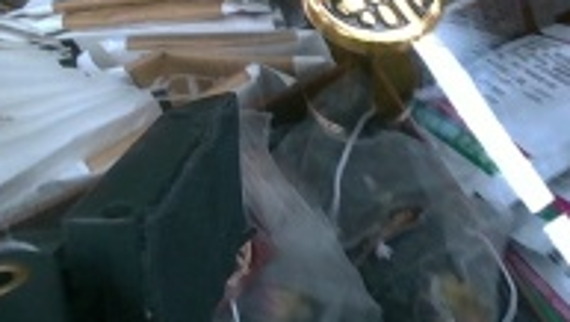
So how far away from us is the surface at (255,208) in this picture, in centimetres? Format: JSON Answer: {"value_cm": 15.0}
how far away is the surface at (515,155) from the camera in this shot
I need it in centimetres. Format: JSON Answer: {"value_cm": 16.4}
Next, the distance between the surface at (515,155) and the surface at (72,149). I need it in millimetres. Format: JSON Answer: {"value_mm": 109}
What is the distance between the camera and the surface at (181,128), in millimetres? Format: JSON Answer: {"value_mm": 90}
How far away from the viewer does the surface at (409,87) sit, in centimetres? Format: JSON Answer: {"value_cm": 17.1}
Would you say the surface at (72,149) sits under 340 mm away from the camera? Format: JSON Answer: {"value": true}
